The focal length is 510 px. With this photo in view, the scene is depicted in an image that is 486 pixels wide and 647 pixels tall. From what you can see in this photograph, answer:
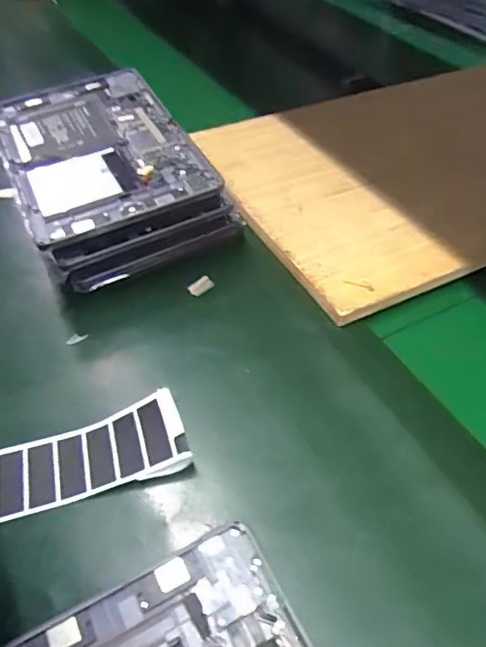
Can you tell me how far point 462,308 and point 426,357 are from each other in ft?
0.21

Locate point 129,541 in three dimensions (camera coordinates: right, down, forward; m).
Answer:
(-0.077, 0.148, 0.338)

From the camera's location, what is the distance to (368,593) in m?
0.32

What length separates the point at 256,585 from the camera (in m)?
0.30

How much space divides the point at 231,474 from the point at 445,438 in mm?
160

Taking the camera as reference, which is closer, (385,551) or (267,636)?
(267,636)

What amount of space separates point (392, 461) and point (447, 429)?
53 millimetres

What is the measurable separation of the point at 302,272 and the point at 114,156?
0.696 ft

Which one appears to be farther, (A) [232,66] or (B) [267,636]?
(A) [232,66]

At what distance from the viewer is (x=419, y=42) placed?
983 mm

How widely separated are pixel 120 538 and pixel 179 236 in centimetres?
26.6

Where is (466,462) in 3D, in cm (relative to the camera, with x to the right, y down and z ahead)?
(16.1, 10.0, 36.1)

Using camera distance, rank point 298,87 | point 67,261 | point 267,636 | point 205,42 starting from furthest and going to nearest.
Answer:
point 205,42 > point 298,87 > point 67,261 > point 267,636

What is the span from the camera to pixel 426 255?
48.8cm

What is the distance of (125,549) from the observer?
13.19 inches

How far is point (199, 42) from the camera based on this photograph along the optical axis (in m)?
1.03

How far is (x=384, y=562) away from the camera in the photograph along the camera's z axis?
32.4cm

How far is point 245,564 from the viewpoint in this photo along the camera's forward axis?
0.999 feet

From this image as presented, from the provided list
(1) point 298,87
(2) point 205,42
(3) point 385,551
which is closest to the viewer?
(3) point 385,551

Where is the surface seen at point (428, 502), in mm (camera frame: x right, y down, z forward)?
(126, 122, 342)

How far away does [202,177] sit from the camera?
46.3 cm

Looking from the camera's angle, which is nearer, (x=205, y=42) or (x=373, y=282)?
(x=373, y=282)

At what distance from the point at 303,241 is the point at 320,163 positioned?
15.1cm
